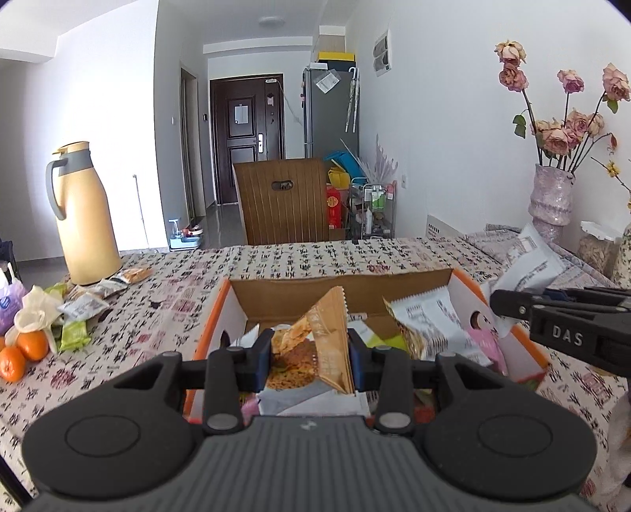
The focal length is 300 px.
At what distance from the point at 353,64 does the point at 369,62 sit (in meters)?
0.51

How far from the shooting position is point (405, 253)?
63.5 centimetres

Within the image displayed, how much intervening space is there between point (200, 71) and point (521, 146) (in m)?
4.25

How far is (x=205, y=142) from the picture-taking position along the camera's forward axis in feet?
12.78

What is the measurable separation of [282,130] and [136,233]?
2.84 m

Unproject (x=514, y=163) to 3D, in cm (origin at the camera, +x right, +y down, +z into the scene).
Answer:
(74.3, -36.6, 84.5)

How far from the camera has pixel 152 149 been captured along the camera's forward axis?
88.69 inches

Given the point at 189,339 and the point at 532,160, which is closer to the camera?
the point at 189,339

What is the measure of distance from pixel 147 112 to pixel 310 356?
283.6 centimetres

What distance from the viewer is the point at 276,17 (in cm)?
271.7

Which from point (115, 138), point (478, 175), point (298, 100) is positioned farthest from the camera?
point (298, 100)

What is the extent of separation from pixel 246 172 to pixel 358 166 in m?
1.63

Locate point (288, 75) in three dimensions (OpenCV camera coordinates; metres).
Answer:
(-0.350, -2.924, 3.889)

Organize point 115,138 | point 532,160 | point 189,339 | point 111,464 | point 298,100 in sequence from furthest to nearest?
point 298,100 > point 115,138 > point 532,160 > point 189,339 > point 111,464

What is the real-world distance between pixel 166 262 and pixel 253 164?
2.160 ft

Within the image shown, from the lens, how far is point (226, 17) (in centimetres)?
257.0

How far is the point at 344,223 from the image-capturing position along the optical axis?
2040mm

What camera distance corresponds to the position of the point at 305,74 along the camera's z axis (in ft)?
8.43

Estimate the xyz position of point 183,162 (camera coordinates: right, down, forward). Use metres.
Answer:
(-1.526, -1.222, 3.180)

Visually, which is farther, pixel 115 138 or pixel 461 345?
pixel 115 138

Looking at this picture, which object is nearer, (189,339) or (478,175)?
(189,339)

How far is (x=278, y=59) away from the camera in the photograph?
3751 mm

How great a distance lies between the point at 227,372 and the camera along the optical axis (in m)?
0.08
